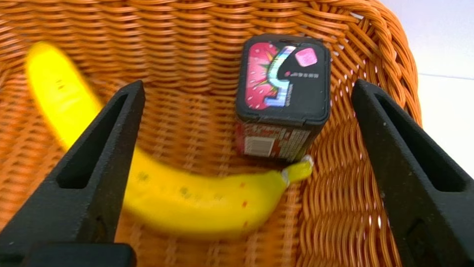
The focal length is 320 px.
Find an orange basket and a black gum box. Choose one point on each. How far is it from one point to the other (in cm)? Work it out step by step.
Orange basket: pixel (151, 24), depth ≈ 20.9 cm
Black gum box: pixel (283, 91), depth ≈ 15.6 cm
Difference across the image ≈ 8.8 cm
Depth difference = 20.9 - 15.6 = 5.3 cm
Total distance = √(difference across the image² + depth difference²) = √(8.8² + 5.3²) = 10.3 cm
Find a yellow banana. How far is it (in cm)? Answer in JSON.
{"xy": [195, 206], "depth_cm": 17.8}
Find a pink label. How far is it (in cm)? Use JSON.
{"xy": [306, 55], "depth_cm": 16.4}
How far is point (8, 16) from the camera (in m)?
0.22
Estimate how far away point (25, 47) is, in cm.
23.9
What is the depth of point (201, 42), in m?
0.21
